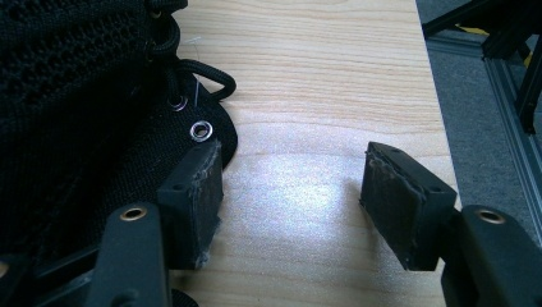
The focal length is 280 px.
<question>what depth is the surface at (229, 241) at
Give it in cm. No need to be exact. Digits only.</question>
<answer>11</answer>
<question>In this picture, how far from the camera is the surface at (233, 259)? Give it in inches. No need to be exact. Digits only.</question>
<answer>4</answer>
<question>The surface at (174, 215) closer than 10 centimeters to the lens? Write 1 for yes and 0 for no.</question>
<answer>1</answer>
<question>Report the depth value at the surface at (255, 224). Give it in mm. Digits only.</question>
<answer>110</answer>
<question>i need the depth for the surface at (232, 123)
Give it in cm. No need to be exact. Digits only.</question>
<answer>13</answer>
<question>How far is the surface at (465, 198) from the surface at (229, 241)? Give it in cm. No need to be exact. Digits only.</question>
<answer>95</answer>
